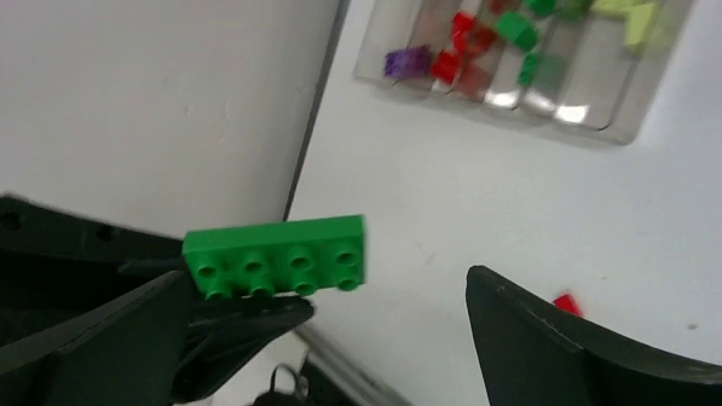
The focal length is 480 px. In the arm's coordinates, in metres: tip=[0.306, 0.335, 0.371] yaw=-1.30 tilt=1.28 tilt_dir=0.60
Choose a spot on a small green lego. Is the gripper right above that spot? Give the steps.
Small green lego: pixel (513, 25)
Spot straight below the gripper: (659, 314)
Offset right in the picture ≈ -0.066 m
Offset up in the picture ≈ 0.276 m
Picture right, in the arm's axes = (cos(yaw), sin(yaw)) = (cos(-1.30), sin(-1.30)) = (0.267, -0.964)
Picture up, in the arm's axes = (-sin(yaw), cos(yaw)) = (0.964, 0.267)
Move = offset right × picture right + offset up × picture up = -0.066 × (0.267, -0.964) + 0.276 × (0.964, 0.267) = (0.248, 0.137) m
Target = tip + move = (0.306, 0.335) + (0.248, 0.137) = (0.554, 0.472) m
Length of the move = √(0.248² + 0.137²) = 0.283 m
Lined up (within 0.02 m)? 0.283 ≥ 0.02, so no
